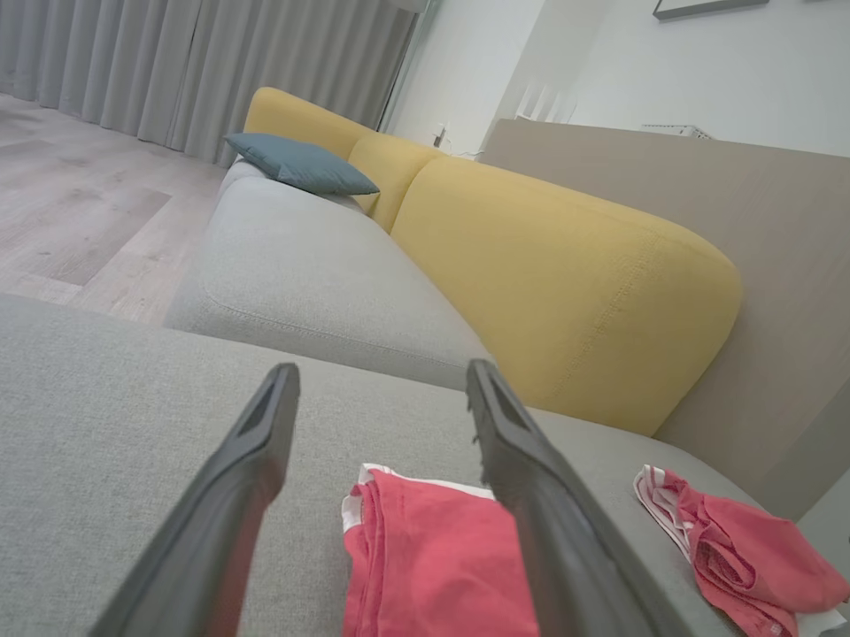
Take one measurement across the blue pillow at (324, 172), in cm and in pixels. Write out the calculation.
Actual size ≈ 65.3 cm
Opposite edges: (225, 138), (378, 191)
Apparent size = √((378 − 225)² + (191 − 138)²) = 162 px
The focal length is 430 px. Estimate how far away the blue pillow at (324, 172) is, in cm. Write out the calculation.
Distance = focal length × actual size / apparent size = 430 × 65.3 / 162 = 173.3 cm
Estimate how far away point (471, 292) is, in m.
1.029
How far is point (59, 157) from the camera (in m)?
2.030
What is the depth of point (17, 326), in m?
0.343
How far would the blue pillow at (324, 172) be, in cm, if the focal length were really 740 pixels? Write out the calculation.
Distance = focal length × actual size / apparent size = 740 × 65.3 / 162 = 298.3 cm
